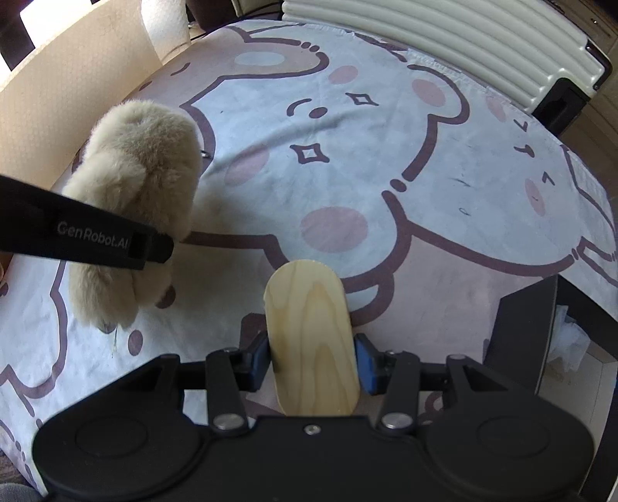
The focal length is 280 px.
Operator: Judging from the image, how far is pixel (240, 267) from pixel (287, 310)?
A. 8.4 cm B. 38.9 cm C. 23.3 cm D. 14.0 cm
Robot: A
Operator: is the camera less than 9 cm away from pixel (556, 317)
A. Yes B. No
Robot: B
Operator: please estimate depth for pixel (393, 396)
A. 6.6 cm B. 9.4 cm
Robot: A
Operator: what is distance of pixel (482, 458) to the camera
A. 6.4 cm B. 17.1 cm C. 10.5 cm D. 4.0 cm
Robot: D
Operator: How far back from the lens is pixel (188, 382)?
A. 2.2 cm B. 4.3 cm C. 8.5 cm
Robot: C
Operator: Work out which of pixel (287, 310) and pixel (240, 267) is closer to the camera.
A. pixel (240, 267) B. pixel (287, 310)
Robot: B
